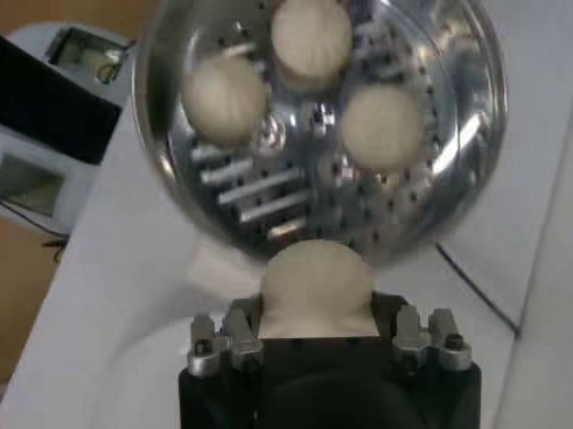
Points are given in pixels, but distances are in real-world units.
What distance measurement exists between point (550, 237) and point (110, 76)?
3.754ft

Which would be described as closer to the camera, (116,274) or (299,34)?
(299,34)

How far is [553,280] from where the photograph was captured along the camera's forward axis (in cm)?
48.9

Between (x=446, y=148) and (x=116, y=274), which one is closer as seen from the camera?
(x=446, y=148)

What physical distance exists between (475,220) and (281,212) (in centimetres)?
30.7

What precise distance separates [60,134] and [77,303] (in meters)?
0.606

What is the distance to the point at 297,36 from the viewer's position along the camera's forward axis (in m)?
0.339

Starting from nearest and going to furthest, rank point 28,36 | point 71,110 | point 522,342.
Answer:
point 522,342 < point 71,110 < point 28,36

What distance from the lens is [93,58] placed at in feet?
3.845

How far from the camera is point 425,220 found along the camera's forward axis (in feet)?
1.081

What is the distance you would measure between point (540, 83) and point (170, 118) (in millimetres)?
523

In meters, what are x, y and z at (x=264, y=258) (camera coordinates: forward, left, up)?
(0.295, 0.016, -0.033)

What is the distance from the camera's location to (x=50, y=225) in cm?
103.3

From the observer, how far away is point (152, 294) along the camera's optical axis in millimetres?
496

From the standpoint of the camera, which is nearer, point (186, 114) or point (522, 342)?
point (186, 114)

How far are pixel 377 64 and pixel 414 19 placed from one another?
5.4 cm

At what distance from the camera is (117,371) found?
456 millimetres

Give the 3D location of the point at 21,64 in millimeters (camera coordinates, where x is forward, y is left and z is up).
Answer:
(820, 542, 307)

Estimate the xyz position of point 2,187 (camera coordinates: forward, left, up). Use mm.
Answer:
(1053, 748, 72)

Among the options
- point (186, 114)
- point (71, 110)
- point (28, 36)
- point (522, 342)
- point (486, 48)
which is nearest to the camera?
point (486, 48)

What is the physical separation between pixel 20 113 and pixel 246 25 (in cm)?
70.6

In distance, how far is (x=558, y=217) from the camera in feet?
1.690

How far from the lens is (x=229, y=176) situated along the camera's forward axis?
366 millimetres
